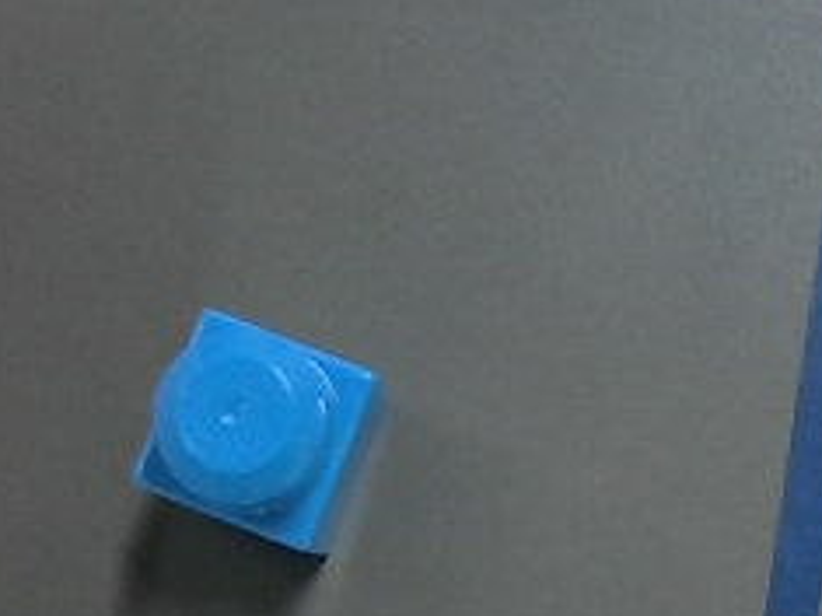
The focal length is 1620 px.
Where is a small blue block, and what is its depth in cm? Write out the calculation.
Position in the image: (260, 428)
Edges: (159, 393), (354, 468)
Apparent size = sqrt((354 - 159)**2 + (468 - 393)**2) = 209 px
Physical size ~ 3.4 cm
Depth = focal length * physical size / apparent size = 1620 * 3.4 / 209 = 26.4 cm
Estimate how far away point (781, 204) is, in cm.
30.8
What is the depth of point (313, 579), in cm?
29.7
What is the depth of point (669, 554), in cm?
29.8
